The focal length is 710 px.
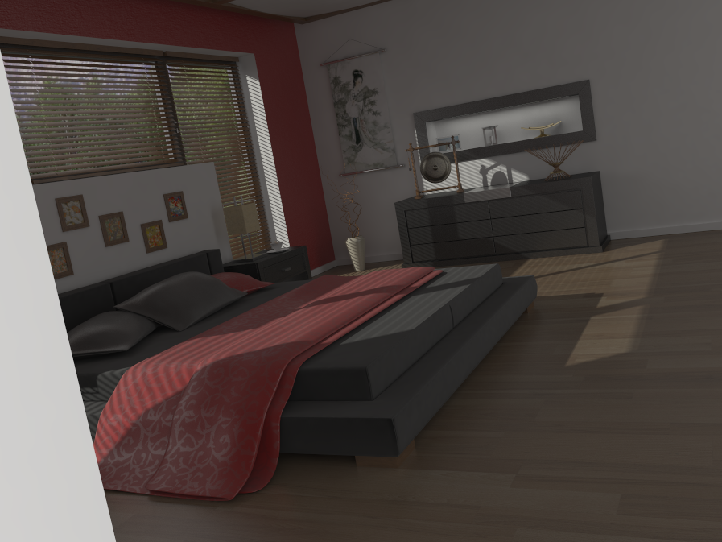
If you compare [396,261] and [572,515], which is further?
[396,261]

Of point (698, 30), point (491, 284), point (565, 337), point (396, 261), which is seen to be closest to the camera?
point (565, 337)

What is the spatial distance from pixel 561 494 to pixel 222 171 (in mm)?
4645

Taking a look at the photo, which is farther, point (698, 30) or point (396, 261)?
point (396, 261)

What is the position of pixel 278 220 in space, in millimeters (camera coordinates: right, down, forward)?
(-764, -468, 6595)

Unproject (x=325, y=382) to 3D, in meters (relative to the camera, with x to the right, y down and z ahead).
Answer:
(-0.13, 0.41, 2.65)

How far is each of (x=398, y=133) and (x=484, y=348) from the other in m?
3.85

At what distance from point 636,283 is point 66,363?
456 centimetres

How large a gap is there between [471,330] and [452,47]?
3.83 meters

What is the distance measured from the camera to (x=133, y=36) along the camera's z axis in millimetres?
5021

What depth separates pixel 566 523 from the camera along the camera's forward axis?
75.4 inches

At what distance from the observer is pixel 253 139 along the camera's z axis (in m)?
6.53

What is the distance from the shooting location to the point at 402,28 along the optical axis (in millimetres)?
6511

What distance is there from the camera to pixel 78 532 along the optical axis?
214 millimetres

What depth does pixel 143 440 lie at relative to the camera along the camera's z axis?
9.17 feet

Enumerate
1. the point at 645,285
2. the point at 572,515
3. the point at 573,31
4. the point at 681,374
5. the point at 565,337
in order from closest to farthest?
the point at 572,515, the point at 681,374, the point at 565,337, the point at 645,285, the point at 573,31

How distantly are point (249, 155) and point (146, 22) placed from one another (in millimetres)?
1615

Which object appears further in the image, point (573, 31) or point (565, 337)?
point (573, 31)

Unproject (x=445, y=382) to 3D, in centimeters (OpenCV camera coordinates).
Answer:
(33, 44, 281)

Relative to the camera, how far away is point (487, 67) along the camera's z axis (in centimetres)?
626

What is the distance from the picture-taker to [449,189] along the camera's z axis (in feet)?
21.8

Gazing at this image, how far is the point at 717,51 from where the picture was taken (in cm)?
546

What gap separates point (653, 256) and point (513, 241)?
117 centimetres
